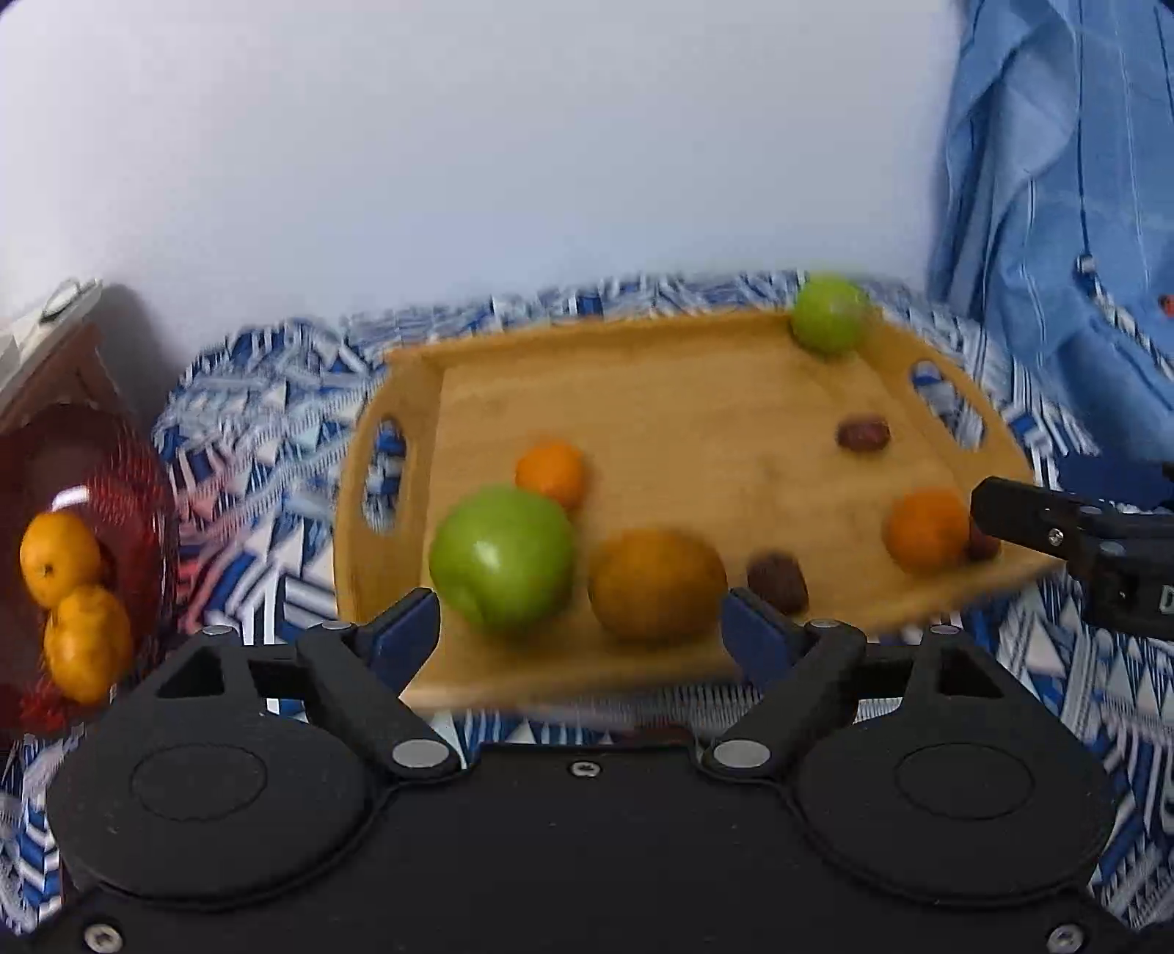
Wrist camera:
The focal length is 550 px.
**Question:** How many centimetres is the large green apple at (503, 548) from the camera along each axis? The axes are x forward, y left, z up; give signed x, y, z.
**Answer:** 19.0, 2.9, -3.0

